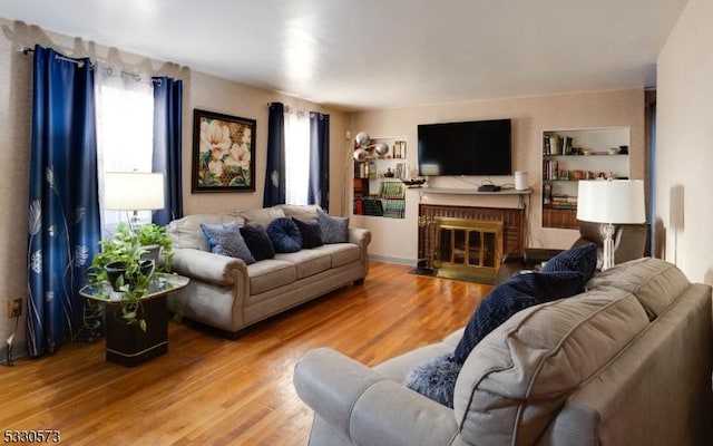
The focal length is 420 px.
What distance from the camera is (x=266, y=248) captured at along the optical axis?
405 cm

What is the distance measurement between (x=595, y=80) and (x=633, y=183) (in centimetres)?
251

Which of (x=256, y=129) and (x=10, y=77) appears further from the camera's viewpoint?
(x=256, y=129)

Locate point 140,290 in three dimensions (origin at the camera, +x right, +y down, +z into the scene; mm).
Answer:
(-1432, 448, 2818)

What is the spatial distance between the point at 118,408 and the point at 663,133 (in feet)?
14.2

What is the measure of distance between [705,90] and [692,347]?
1406 mm

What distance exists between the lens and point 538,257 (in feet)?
12.8

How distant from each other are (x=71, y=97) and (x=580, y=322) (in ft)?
11.9

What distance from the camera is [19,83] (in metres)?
2.97

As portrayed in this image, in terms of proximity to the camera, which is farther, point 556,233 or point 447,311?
point 556,233

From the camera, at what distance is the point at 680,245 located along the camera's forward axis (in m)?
2.73

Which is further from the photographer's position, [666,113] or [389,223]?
[389,223]

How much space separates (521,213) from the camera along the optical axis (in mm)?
5414

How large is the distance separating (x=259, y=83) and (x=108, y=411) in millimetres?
3538

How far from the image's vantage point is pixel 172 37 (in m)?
3.26

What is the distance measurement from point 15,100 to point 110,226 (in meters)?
1.14

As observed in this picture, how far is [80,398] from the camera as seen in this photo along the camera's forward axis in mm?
2457

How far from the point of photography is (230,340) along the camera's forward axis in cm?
338

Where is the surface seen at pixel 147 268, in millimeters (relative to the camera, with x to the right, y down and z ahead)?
(-1438, 311, 2922)

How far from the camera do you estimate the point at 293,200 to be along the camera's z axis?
564cm

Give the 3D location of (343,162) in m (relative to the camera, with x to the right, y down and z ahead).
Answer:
(-0.20, -0.96, 6.69)

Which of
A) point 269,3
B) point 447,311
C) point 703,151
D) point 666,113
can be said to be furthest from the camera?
point 447,311

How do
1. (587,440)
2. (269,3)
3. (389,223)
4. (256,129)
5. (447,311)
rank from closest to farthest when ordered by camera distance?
1. (587,440)
2. (269,3)
3. (447,311)
4. (256,129)
5. (389,223)
